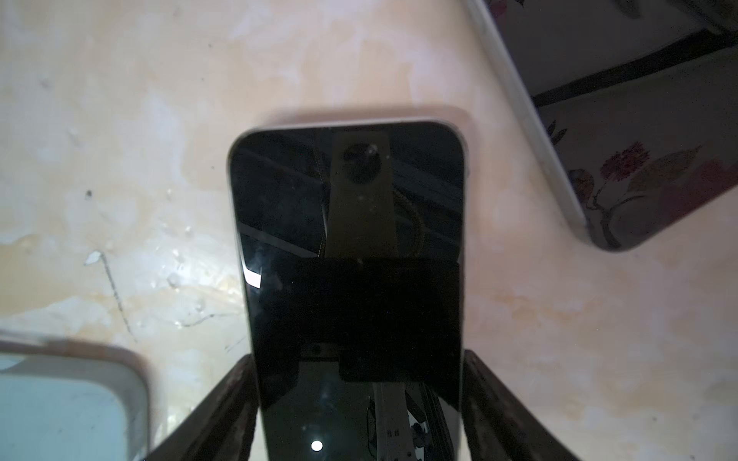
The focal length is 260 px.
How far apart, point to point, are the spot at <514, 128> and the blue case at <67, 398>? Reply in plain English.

The actual distance between the spot at <514, 128> and the blue case at <67, 398> is close to 18.9 centimetres.

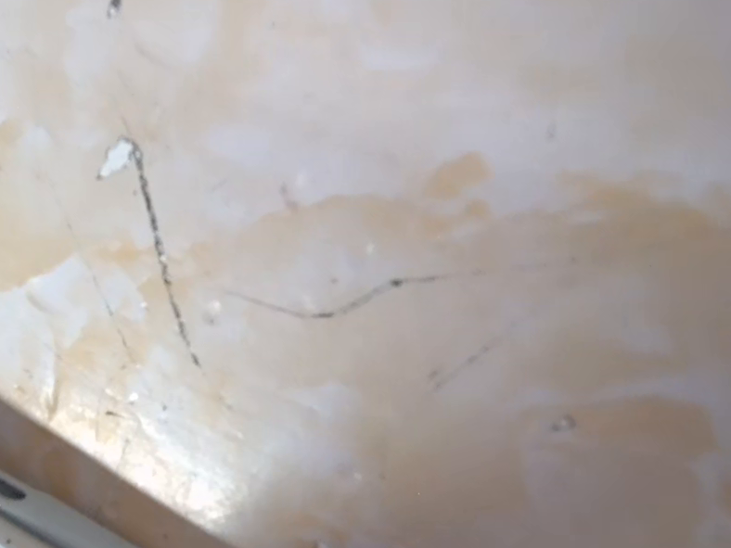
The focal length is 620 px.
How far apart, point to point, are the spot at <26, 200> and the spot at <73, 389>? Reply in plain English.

The actual distance between the spot at <26, 200> and the spot at <73, 389> is close to 3.1 centimetres.

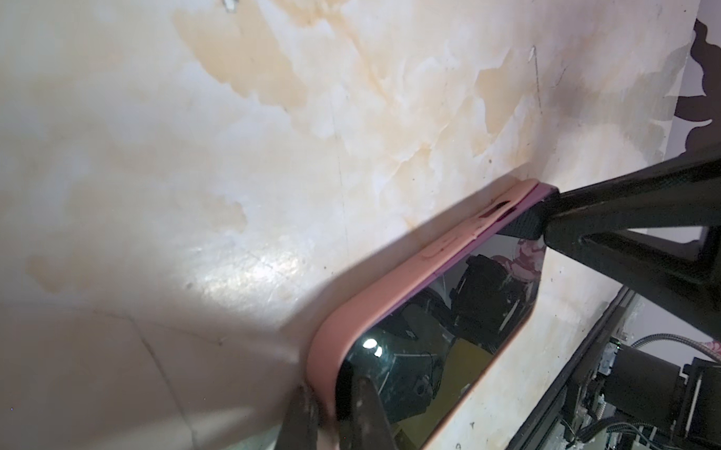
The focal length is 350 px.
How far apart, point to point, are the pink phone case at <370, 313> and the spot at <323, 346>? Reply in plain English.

The actual distance between the pink phone case at <370, 313> and the spot at <323, 346> is close to 1.5 centimetres.

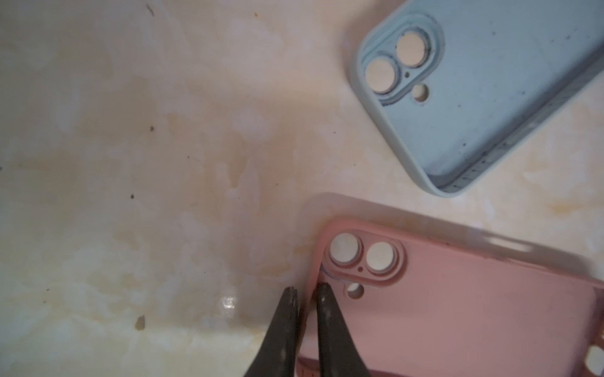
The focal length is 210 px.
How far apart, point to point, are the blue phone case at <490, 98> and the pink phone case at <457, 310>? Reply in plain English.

The actual distance between the blue phone case at <490, 98> and the pink phone case at <457, 310> is close to 9.5 centimetres.

